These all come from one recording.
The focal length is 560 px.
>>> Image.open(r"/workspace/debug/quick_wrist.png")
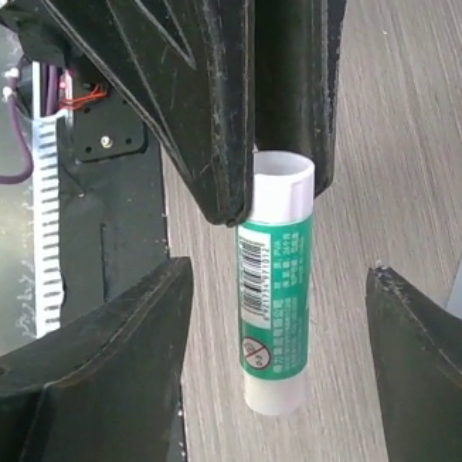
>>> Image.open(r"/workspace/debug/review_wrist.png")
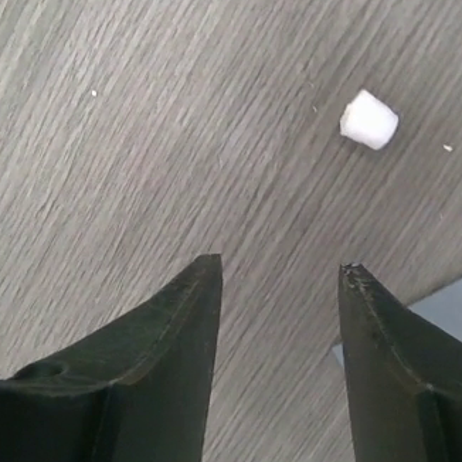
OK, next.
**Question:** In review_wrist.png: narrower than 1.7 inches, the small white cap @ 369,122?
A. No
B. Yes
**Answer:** B. Yes

